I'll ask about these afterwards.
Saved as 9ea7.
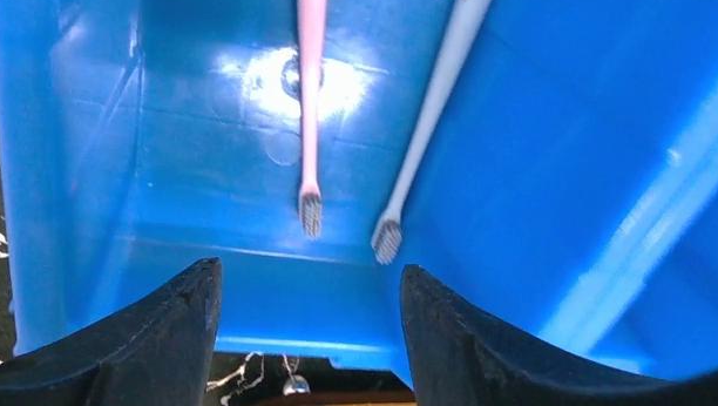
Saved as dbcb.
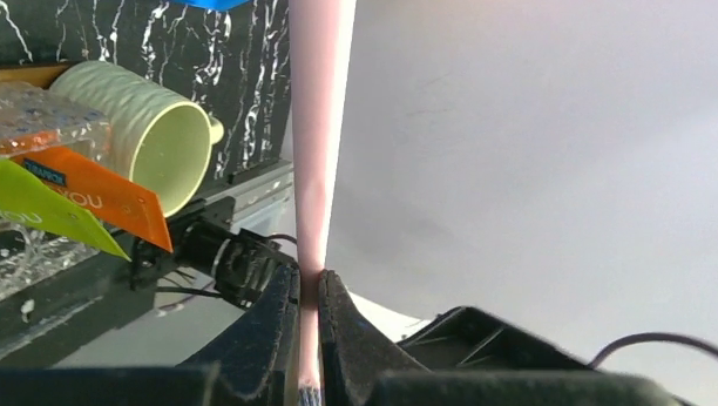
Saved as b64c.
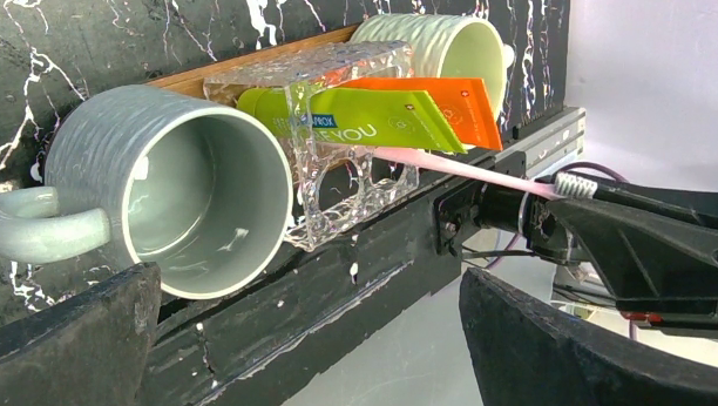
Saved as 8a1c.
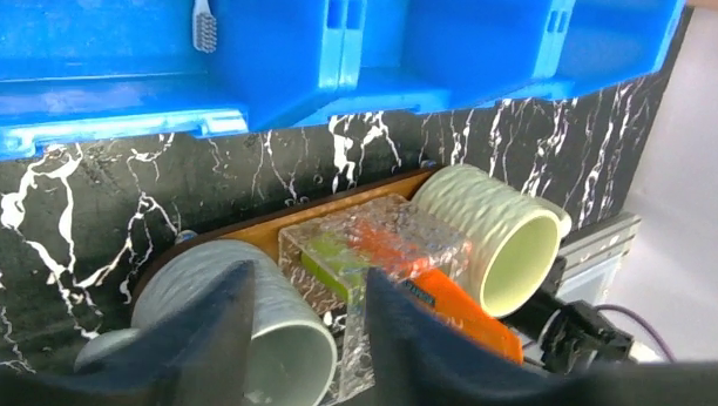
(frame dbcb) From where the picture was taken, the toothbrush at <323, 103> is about 11.4 centimetres away.
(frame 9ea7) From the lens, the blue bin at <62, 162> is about 11.4 centimetres away.
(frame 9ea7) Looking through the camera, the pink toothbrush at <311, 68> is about 19.8 centimetres away.
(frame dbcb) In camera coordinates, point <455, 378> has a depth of 3.4 centimetres.
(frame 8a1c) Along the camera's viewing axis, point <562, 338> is 58.2 centimetres out.
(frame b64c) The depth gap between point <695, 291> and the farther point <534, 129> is 45.0 centimetres.
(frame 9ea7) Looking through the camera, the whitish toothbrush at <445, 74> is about 21.1 centimetres away.
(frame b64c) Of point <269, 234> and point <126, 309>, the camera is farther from point <269, 234>.
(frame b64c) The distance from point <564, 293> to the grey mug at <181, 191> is 77.9 centimetres.
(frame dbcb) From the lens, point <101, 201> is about 26.0 centimetres away.
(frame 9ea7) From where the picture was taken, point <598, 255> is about 13.7 centimetres away.
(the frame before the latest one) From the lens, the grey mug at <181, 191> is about 29.8 centimetres away.
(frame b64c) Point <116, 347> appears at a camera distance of 11.1 centimetres.
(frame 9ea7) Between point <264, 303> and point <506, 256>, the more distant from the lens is point <264, 303>.
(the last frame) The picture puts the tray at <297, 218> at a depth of 34.9 centimetres.
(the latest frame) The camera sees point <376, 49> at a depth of 36.4 centimetres.
